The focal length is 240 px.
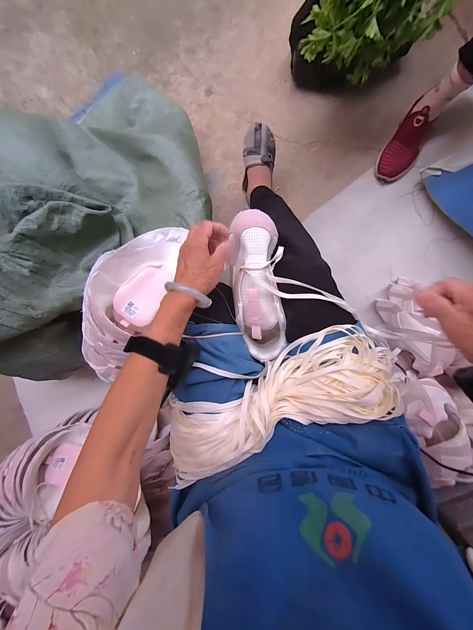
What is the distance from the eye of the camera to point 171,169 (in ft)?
1.983

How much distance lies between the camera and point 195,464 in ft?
1.216

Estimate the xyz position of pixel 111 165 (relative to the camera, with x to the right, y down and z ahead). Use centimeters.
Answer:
(-34.3, -40.9, 66.9)

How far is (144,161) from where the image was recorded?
0.616m

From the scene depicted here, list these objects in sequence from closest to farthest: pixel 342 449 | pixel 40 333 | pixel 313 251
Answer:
pixel 342 449, pixel 313 251, pixel 40 333

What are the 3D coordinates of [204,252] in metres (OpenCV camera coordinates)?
(-0.043, -0.085, 0.335)

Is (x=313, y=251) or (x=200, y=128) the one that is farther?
(x=200, y=128)

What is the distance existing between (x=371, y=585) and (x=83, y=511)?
9.07 inches

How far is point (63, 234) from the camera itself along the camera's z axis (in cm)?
55.8

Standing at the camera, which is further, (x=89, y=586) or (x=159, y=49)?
(x=159, y=49)

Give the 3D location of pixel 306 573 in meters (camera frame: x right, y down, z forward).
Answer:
(0.058, 0.215, 0.203)

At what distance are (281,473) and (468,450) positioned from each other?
0.411m

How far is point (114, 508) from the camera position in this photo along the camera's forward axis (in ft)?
0.675

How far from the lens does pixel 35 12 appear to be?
2.956 ft

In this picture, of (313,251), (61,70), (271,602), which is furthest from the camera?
(61,70)

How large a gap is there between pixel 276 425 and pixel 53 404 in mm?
955

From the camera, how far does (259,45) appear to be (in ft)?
2.503

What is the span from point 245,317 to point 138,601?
318 millimetres

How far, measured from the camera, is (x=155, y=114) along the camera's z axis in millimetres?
715

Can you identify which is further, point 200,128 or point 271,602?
point 200,128

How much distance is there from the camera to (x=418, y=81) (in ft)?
2.314

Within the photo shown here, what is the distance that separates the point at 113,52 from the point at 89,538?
1.281m

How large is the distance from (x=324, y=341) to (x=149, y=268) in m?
0.333
